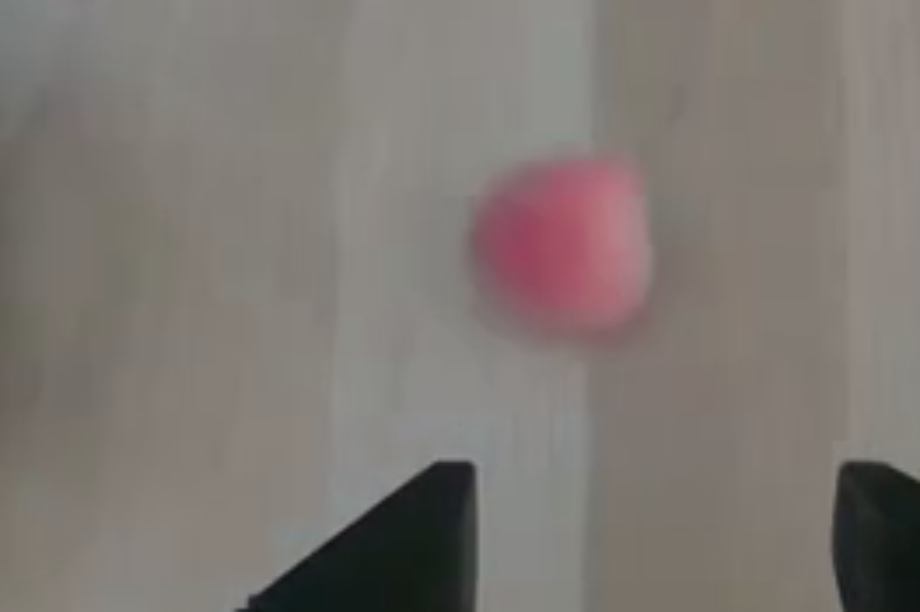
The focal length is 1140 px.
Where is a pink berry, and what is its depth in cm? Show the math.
Position in the image: (564, 250)
Opposite edges: (473, 246), (648, 246)
Span in pixels = 648 - 473 = 175 px
Physical span ≈ 3.0 cm
Depth = focal length * physical span / span in pixels = 1140 * 3.0 / 175 = 19.5 cm
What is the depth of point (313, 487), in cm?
20.5
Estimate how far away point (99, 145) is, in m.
0.217
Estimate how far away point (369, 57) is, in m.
0.219
